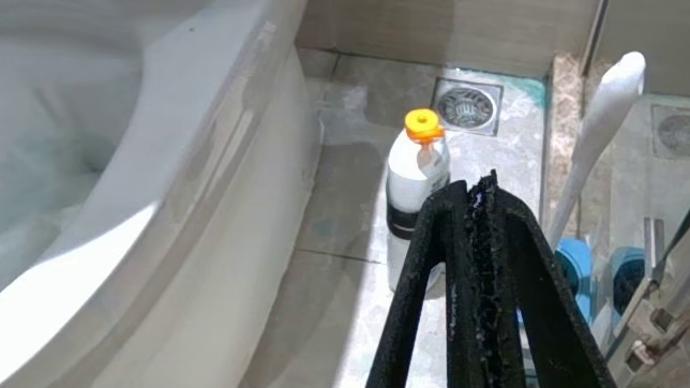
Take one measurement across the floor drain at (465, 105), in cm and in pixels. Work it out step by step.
Actual size ≈ 9.1 cm
Edge pixels: (434, 101), (497, 110)
Apparent size = √((497 - 434)² + (110 - 101)²) = 64 px
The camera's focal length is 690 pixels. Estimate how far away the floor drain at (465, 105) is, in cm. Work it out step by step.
Distance = focal length · actual size / apparent size = 690 · 9.1 / 64 = 98.1 cm
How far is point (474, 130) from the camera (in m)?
0.971
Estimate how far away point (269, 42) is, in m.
0.510
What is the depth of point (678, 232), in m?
0.421
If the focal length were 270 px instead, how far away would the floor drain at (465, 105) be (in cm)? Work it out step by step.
Distance = focal length · actual size / apparent size = 270 · 9.1 / 64 = 38.4 cm
